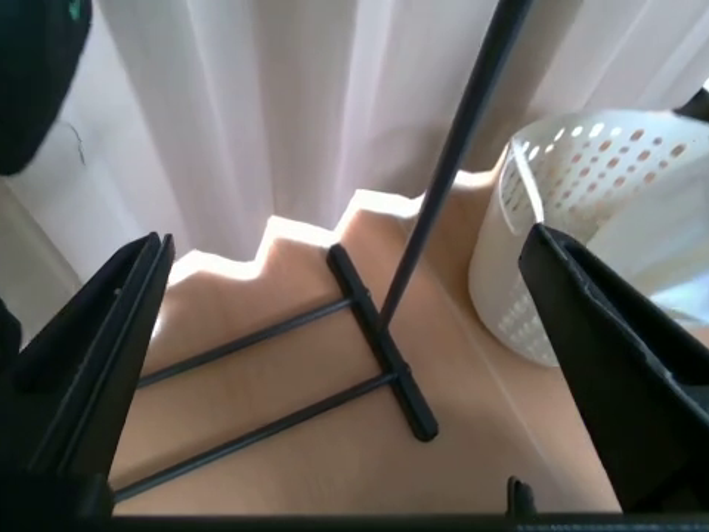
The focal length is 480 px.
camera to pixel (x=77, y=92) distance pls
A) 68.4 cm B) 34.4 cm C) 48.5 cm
C

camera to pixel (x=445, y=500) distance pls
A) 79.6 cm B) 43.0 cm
A

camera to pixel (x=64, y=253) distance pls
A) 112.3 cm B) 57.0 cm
B

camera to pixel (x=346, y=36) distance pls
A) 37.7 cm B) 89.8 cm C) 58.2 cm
C

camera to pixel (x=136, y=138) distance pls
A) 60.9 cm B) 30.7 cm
A

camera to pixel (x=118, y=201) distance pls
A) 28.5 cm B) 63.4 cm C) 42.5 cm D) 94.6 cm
B

